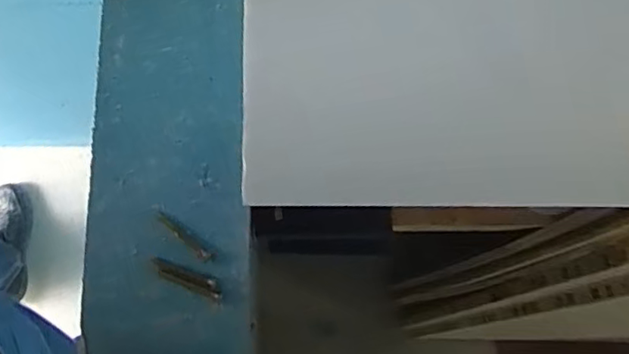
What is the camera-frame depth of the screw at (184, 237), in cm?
31.7
